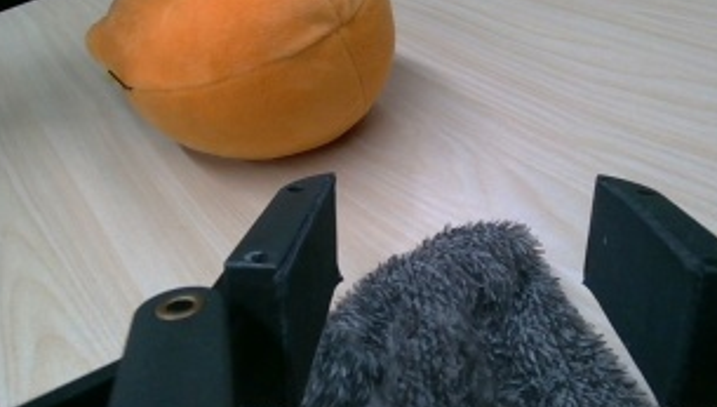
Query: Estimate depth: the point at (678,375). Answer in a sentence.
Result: The distance between the camera and the point at (678,375) comes out to 6.9 cm.
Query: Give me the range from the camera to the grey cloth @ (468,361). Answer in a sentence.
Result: The estimated depth of the grey cloth @ (468,361) from the camera is 13.3 cm.
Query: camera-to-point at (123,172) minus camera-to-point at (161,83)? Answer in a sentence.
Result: Along the optical axis, the point at (123,172) is offset behind the point at (161,83) by 6.6 cm.
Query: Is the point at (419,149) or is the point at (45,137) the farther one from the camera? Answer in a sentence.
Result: From the camera's viewpoint, the farther of the point at (419,149) and the point at (45,137) is the point at (45,137).
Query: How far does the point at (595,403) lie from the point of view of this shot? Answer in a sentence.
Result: The point at (595,403) sits 13.2 cm from the camera.
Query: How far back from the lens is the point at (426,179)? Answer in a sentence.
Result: From where the picture was taken, the point at (426,179) is about 23.4 cm away.
